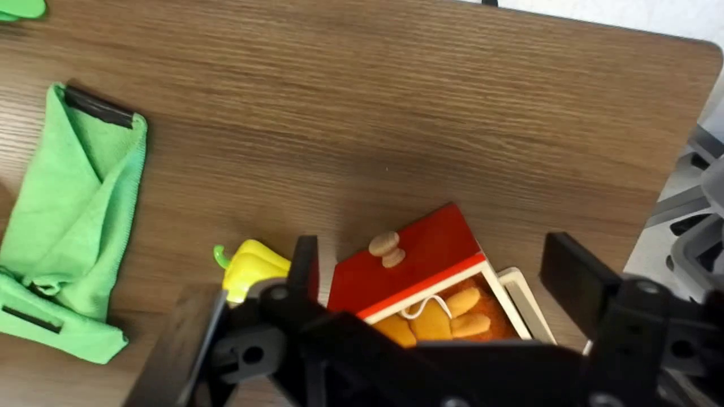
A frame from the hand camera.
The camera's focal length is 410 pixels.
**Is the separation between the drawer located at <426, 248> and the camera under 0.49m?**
Yes

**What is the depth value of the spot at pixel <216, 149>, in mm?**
About 324mm

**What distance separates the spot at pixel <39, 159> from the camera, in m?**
About 0.320m

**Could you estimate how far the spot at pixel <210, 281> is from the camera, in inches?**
About 14.7in

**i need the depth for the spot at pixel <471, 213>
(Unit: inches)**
About 13.4in

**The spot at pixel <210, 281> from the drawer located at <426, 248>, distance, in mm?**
About 207mm

